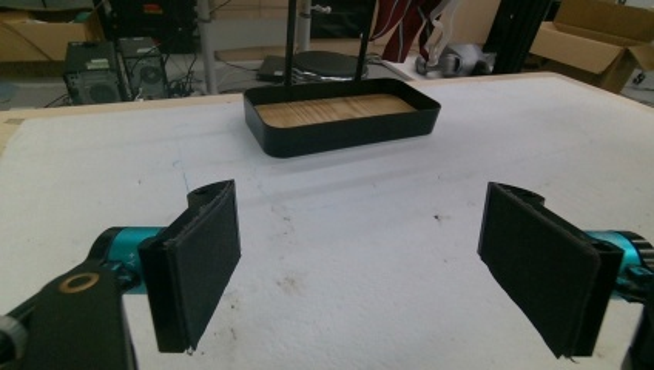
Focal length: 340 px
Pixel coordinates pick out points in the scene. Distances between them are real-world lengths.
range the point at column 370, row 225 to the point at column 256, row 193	9.1 cm
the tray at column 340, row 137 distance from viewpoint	31.8 cm
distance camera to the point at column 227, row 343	16.6 cm
